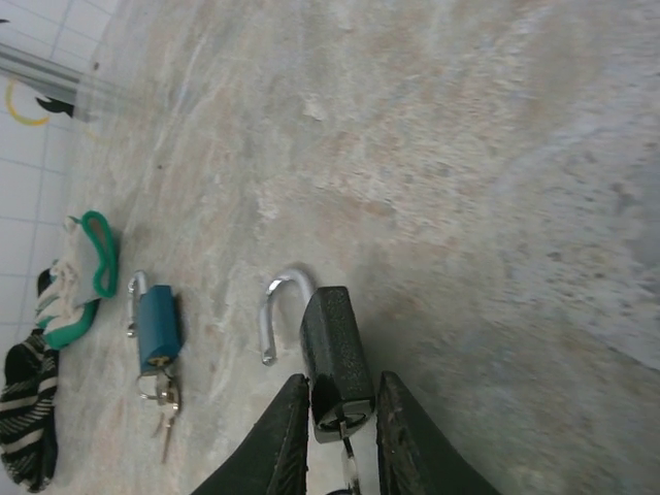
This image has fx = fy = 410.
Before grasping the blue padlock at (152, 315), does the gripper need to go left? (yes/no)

Yes

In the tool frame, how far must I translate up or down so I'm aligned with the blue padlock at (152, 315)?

4.5 cm down.

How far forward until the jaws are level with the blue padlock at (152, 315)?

About 9.4 cm.

